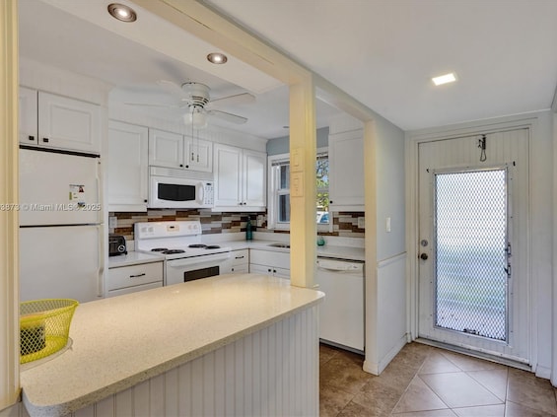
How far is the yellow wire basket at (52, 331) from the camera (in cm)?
100.5
